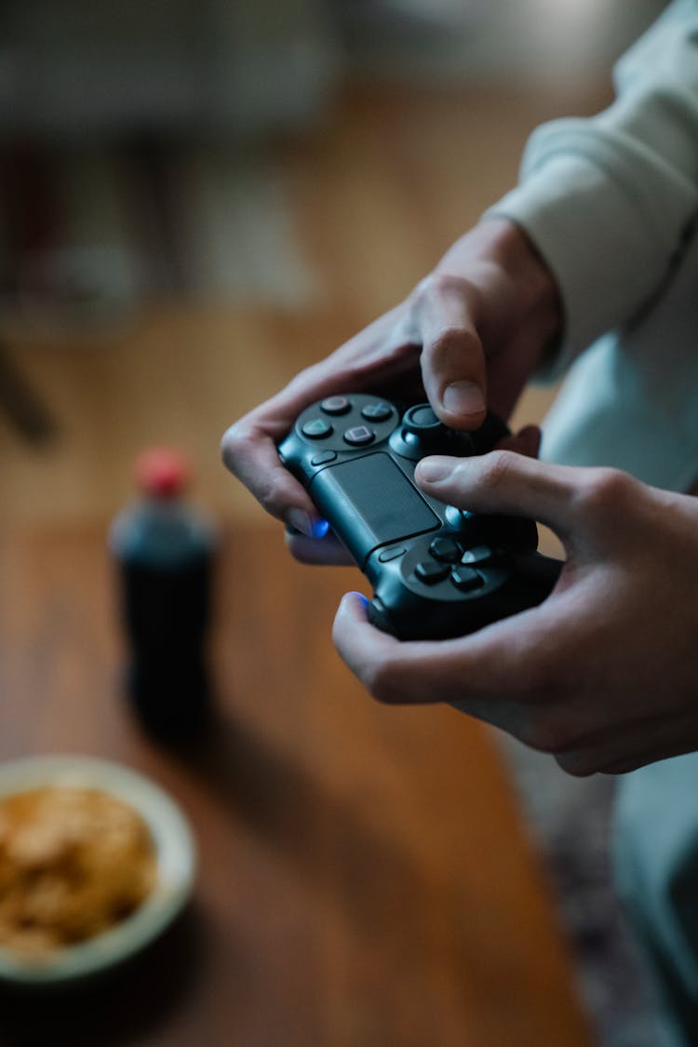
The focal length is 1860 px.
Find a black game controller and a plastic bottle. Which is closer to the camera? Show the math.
Black game controller: at (412, 525), depth ≈ 80.0 cm
Plastic bottle: at (166, 596), depth ≈ 133.8 cm
Compare the depths: 80.0 < 133.8
Answer: black game controller
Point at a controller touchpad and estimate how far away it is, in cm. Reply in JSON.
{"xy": [371, 503], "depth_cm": 80.8}
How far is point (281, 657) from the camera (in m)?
1.425
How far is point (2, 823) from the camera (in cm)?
119.0
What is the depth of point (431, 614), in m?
0.759
